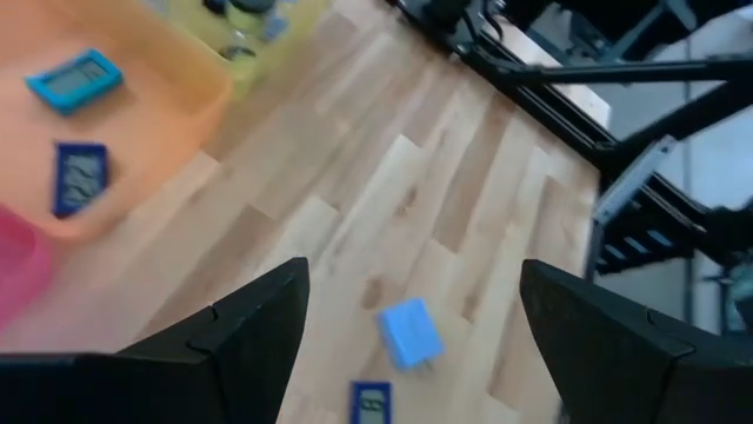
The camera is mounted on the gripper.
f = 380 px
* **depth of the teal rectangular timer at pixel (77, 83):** 33.0 cm
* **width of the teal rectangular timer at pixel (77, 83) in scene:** 4.1 cm
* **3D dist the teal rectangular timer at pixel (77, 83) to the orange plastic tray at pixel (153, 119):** 6.3 cm
